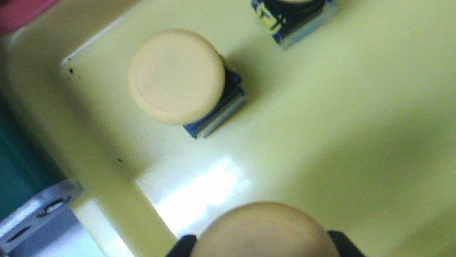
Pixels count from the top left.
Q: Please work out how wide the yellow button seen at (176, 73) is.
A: roughly 37 mm
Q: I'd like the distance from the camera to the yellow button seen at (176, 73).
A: roughly 158 mm
